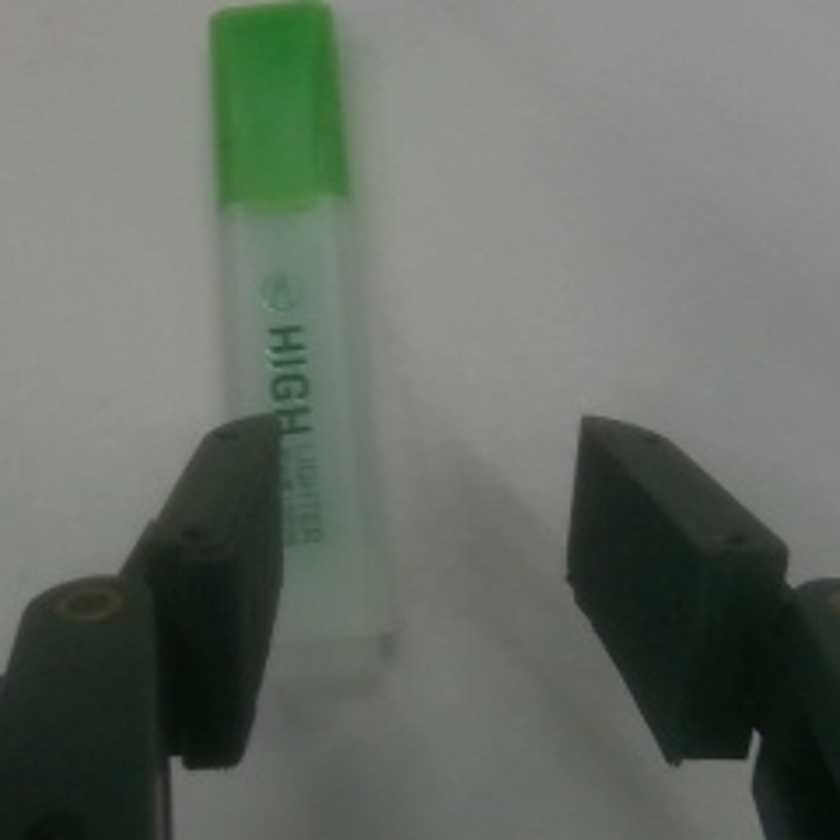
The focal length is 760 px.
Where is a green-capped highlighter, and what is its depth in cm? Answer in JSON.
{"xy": [274, 68], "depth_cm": 14.0}
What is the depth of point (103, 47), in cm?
15.6
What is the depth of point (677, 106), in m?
0.149
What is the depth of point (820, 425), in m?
0.139
